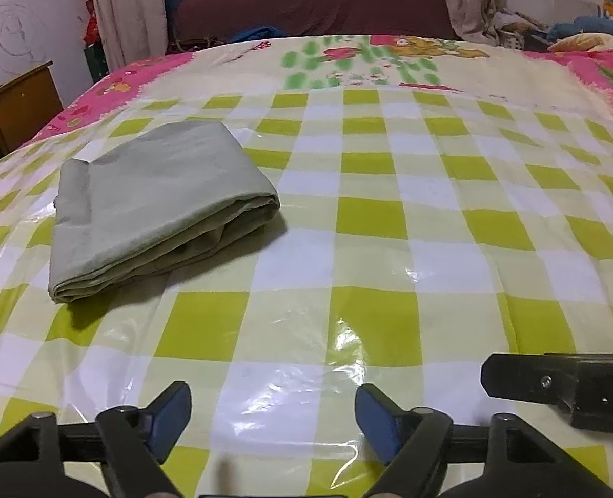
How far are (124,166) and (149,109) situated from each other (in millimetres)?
272

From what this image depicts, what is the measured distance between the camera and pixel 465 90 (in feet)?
2.00

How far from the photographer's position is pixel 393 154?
0.41 metres

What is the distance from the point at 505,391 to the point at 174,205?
250mm

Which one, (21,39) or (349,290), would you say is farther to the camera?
(21,39)

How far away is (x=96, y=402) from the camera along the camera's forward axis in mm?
197

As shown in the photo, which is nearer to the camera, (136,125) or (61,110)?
(136,125)

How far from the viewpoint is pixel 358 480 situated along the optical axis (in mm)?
154

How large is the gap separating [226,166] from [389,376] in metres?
0.22

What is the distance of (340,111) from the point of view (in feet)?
1.73

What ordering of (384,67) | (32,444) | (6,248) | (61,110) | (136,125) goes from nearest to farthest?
(32,444) < (6,248) < (136,125) < (384,67) < (61,110)

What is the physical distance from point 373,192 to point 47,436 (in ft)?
1.03

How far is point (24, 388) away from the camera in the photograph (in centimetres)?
20.6

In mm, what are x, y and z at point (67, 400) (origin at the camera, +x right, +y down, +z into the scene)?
(-152, 93, 196)

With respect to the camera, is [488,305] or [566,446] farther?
[488,305]

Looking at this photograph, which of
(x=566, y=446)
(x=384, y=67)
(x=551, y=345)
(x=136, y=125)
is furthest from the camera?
(x=384, y=67)

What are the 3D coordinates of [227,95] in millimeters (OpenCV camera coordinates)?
(-132, -274, 627)

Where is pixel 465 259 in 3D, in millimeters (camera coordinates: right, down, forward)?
(116, 5, 264)

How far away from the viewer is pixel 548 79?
685 millimetres

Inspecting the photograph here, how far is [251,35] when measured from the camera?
1.66m

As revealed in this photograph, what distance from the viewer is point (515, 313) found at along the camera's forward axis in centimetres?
22.3

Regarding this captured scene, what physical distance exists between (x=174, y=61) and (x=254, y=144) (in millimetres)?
896

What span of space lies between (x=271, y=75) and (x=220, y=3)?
162.7 centimetres
